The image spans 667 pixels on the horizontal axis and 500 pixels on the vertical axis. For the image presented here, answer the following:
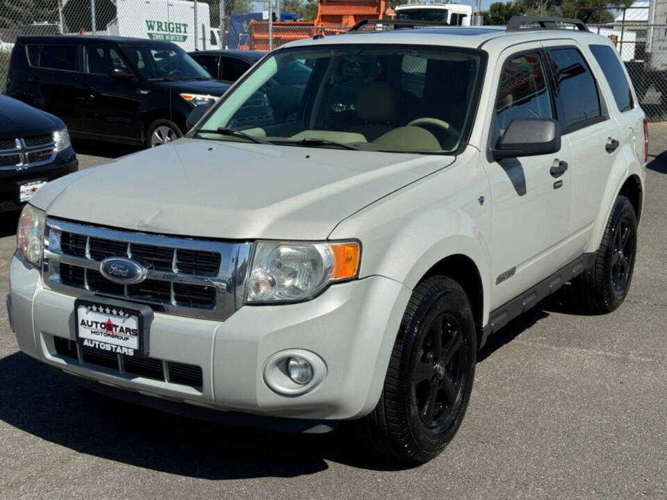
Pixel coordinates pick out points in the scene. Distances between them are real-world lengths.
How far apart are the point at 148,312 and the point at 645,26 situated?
68.8 feet

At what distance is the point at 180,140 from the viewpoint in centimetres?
471

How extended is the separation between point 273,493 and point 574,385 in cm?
196

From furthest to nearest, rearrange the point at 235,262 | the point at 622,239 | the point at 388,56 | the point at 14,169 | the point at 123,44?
the point at 123,44, the point at 14,169, the point at 622,239, the point at 388,56, the point at 235,262

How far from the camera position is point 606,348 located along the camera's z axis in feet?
17.4

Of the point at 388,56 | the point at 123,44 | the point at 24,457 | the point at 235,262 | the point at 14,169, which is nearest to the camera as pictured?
the point at 235,262

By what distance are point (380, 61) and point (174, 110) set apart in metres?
7.77

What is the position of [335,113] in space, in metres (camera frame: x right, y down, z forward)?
(0.01, -0.74, 4.73)

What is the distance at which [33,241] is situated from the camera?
374 centimetres

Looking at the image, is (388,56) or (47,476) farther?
(388,56)

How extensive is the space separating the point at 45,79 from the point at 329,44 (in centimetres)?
918

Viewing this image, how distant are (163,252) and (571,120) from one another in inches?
113

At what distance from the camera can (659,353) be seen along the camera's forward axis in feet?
17.1

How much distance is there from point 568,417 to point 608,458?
46 centimetres

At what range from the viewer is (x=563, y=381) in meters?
4.76

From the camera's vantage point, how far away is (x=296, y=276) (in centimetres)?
323

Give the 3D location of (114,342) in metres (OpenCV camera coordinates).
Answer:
(-0.84, 0.35, 3.36)

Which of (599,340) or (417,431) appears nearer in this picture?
(417,431)

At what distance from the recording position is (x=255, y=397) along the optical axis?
3.19 metres

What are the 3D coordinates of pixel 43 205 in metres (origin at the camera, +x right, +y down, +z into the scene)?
(-1.23, -0.19, 3.71)

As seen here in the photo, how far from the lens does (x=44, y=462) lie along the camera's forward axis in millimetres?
3736

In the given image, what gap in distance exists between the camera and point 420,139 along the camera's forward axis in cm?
430

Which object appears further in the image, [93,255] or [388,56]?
[388,56]
